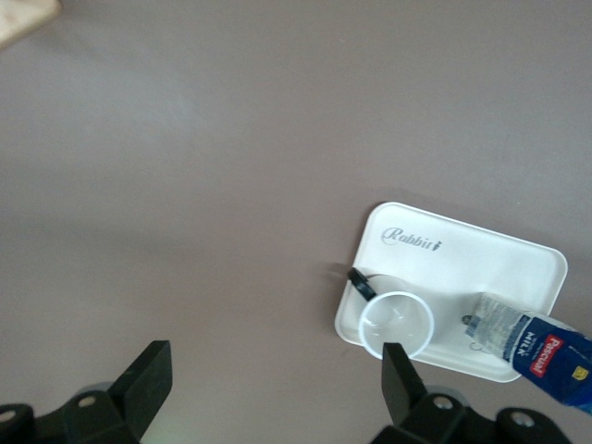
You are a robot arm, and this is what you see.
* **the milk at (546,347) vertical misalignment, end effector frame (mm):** down: 92
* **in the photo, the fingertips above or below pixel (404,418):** above
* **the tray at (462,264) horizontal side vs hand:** right
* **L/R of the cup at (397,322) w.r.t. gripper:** right
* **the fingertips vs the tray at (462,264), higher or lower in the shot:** lower
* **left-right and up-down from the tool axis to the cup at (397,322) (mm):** right: 159, down: 118
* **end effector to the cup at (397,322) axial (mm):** 371
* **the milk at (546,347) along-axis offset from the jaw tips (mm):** 222
